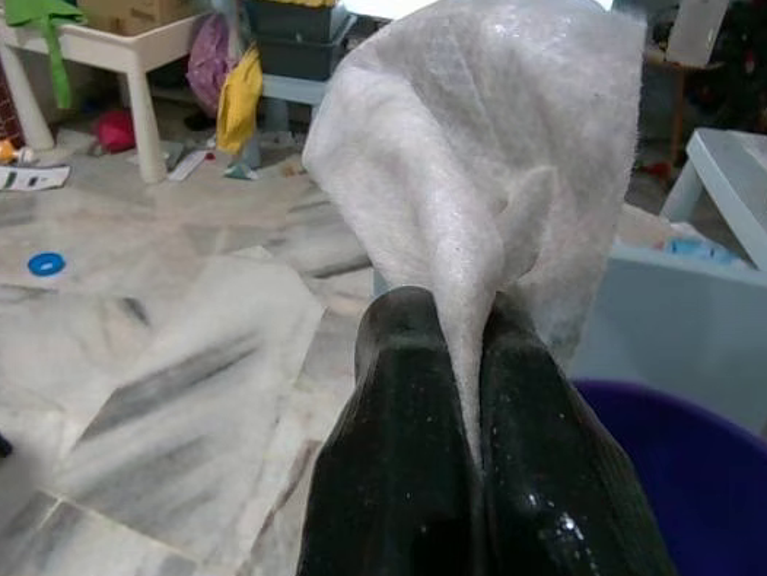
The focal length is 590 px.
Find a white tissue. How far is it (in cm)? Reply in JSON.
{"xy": [471, 143], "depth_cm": 10.5}
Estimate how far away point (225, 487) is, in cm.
95.9
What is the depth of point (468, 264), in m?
0.080
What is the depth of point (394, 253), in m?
0.106
